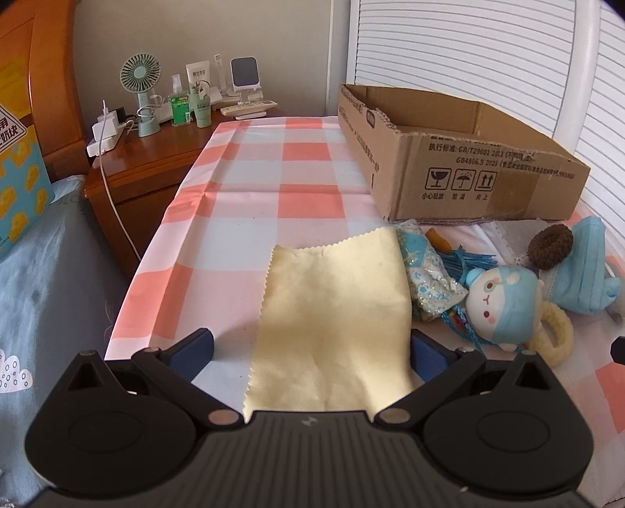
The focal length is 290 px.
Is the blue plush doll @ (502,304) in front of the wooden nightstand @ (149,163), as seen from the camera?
Yes.
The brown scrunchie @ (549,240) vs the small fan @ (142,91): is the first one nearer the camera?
Yes.
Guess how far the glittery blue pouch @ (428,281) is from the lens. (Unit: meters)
0.16
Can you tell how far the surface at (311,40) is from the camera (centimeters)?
77
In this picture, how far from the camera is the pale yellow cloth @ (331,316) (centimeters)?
15
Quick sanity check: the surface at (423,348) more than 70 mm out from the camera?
Yes.
